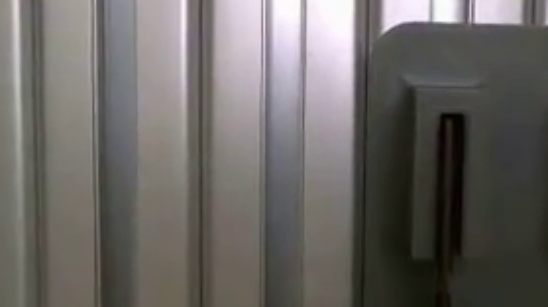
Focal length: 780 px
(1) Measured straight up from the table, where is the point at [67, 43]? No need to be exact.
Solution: 0 mm.
